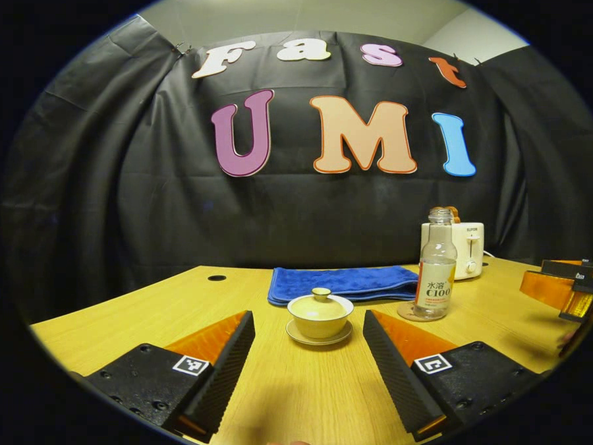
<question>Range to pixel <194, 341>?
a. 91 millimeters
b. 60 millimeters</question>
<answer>a.</answer>
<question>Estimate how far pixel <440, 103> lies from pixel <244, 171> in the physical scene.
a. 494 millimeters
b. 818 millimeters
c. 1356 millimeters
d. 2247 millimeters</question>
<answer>b.</answer>
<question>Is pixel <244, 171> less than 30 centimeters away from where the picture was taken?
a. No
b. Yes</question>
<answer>a.</answer>
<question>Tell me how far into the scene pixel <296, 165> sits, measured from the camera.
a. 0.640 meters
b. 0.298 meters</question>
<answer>a.</answer>
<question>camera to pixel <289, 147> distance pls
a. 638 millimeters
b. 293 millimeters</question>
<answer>a.</answer>
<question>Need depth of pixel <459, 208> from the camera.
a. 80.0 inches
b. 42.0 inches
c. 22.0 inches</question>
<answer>c.</answer>
